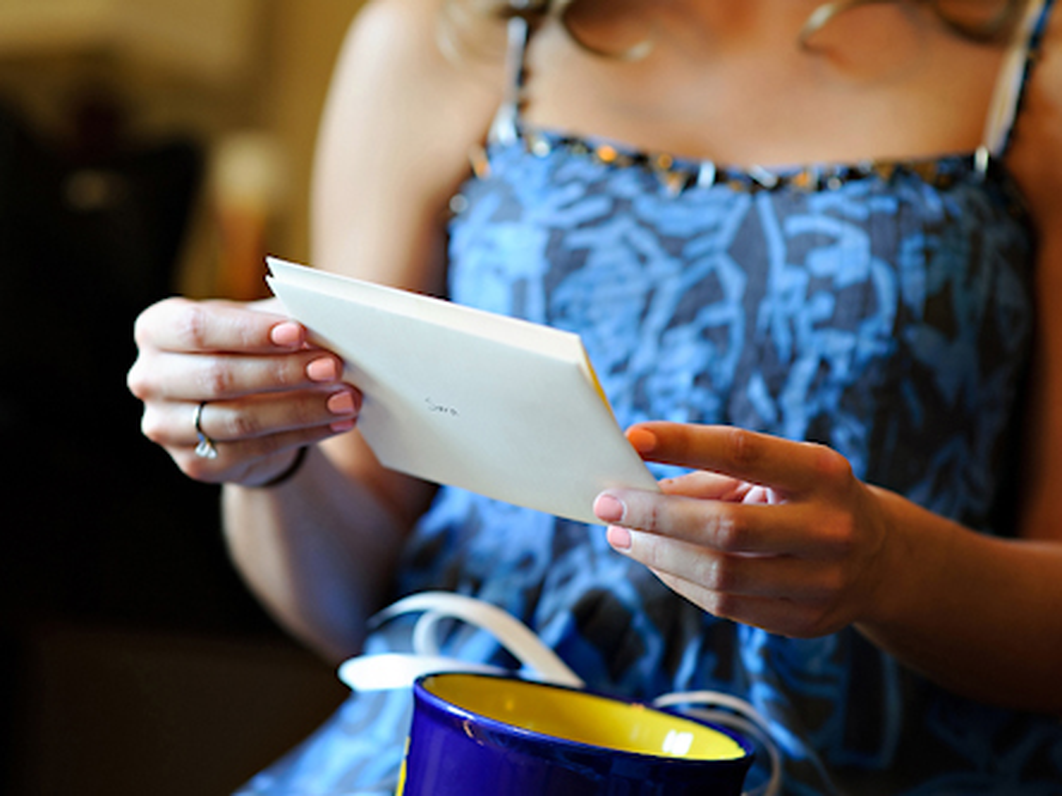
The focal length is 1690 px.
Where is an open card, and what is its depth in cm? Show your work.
Pixel: (470, 393)
Edge pixels: (269, 278), (651, 488)
Size in the image = √((651 − 269)² + (488 − 278)²) = 436 px
True size ≈ 14.0 cm
Depth = focal length × true size / size in the image = 1690 × 14.0 / 436 = 54.3 cm
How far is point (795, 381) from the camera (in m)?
0.730
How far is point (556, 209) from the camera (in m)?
0.771
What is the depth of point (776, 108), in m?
0.794
